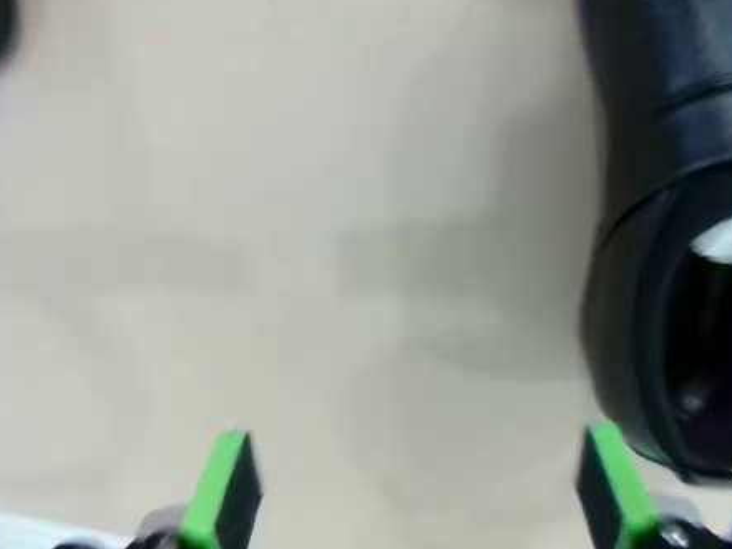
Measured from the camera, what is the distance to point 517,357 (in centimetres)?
27.5

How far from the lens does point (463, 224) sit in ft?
0.83

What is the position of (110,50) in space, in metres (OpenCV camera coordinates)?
(-0.112, -0.096, 0.233)

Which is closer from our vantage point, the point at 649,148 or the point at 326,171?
the point at 649,148

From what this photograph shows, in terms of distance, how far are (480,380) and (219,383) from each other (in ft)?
0.42

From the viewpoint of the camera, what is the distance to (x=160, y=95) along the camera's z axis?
240 mm

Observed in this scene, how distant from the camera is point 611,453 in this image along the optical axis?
111mm

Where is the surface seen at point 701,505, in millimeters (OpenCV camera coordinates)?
(201, 141, 306)

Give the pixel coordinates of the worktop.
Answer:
(294, 191)

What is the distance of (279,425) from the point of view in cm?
30.0

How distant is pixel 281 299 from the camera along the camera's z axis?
272mm

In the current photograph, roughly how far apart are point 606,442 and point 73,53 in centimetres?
25.4

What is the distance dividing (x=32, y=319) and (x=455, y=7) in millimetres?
258

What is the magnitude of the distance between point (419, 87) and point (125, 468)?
265 mm

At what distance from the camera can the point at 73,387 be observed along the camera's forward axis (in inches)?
11.93

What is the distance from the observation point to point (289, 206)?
255 millimetres

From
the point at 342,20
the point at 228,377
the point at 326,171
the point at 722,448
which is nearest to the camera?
the point at 722,448

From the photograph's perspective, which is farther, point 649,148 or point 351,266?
point 351,266
